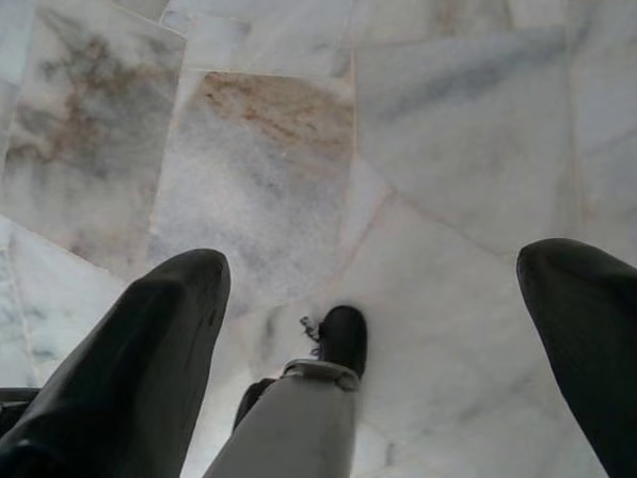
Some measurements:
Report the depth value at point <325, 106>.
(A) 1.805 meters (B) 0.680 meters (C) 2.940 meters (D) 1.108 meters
(B)
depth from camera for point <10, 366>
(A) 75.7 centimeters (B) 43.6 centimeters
(A)
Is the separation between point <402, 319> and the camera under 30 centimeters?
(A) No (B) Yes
(A)
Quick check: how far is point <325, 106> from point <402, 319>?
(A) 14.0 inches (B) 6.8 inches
(A)
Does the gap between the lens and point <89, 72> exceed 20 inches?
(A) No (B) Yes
(B)
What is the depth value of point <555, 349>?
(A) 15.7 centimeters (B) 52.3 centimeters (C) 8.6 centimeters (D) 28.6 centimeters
(C)
